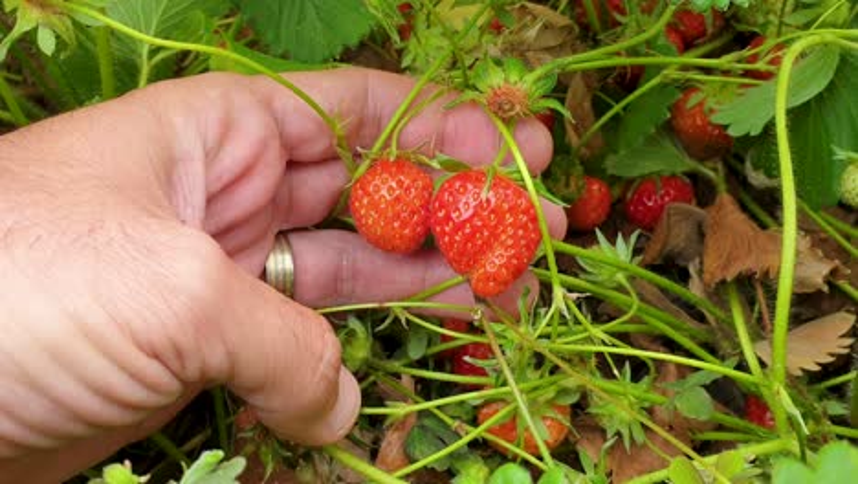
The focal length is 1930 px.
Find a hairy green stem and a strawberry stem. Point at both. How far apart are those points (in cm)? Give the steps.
Hairy green stem: pixel (787, 226), depth ≈ 55.5 cm
Strawberry stem: pixel (538, 209), depth ≈ 56.6 cm
Offset in the image plane ≈ 7.1 cm
Depth offset = 56.6 - 55.5 = 1.1 cm
Straight-line distance = √(offset in the image plane² + depth offset²) = √(7.1² + 1.1²) = 7.2 cm
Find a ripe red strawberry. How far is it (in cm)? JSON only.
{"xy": [484, 230], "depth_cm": 57.1}
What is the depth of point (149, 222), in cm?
53.0
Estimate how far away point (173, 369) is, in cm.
53.0
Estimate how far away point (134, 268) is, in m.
0.515
